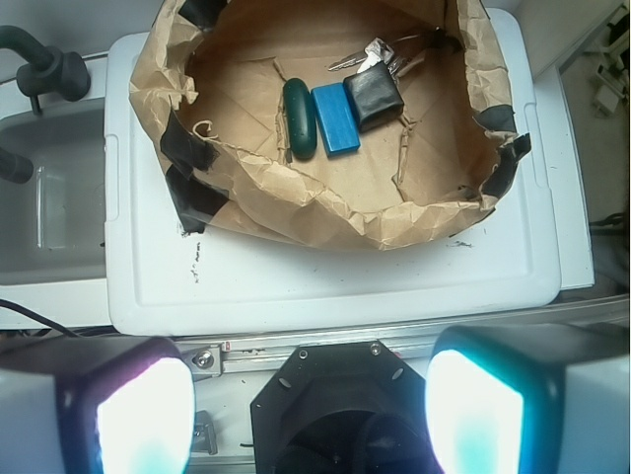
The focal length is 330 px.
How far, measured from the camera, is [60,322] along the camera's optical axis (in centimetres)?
31.1

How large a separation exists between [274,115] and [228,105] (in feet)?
0.15

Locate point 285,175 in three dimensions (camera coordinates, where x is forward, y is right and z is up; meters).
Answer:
(0.189, -0.008, 0.038)

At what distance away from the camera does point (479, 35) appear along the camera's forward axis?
0.647ft

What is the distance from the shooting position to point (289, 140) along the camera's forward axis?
0.942 feet

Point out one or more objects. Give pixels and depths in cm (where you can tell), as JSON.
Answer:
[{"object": "white plastic lid", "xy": [325, 277]}, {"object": "bright blue block", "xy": [335, 118], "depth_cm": 28.7}, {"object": "crumpled brown paper bag nest", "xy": [325, 211]}, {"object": "plastic pickle", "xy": [301, 118]}]

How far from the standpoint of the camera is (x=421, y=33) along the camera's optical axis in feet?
0.97

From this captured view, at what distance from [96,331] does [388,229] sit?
0.30m

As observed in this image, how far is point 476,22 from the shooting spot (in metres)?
0.20

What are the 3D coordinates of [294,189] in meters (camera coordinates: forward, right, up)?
(0.187, -0.003, 0.030)

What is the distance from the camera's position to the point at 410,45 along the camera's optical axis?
0.29 m

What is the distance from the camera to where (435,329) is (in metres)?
0.29

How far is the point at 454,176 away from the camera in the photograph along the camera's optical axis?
28.4 cm

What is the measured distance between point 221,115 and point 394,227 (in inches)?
7.81
